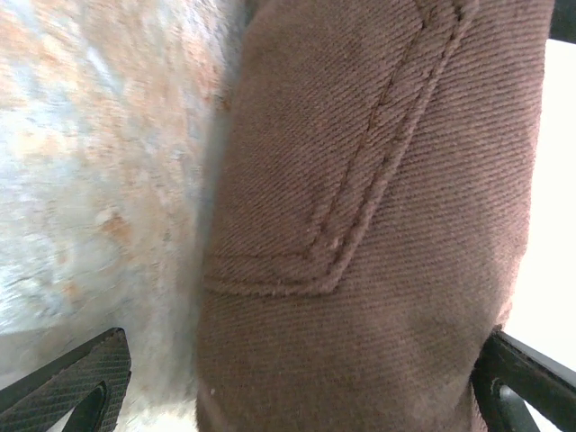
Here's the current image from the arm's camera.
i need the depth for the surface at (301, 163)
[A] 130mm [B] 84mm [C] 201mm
B
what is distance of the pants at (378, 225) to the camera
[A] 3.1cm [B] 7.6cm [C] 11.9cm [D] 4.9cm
B
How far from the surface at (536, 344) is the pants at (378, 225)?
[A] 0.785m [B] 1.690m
A
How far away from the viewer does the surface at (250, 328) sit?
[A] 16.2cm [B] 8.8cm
B
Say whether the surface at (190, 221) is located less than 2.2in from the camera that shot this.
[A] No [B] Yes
A
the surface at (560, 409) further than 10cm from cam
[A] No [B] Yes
A
